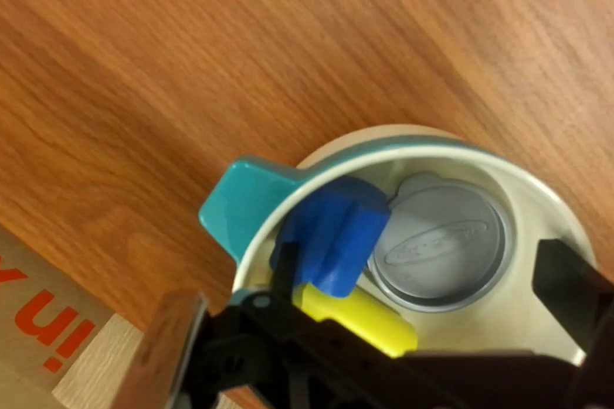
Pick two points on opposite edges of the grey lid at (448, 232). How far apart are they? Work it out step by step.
Real size ~ 6.5 cm
Opposite edges: (420, 310), (467, 183)
Size in the image = sqrt((467 - 420)**2 + (310 - 183)**2) = 135 px
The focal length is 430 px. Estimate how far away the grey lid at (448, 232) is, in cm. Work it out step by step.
Depth = focal length * real size / size in the image = 430 * 6.5 / 135 = 20.7 cm
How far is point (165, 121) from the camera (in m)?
0.186
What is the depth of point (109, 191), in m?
0.196
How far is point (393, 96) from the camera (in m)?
0.182
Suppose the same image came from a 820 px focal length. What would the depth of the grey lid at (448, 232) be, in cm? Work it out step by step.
Depth = focal length * real size / size in the image = 820 * 6.5 / 135 = 39.5 cm
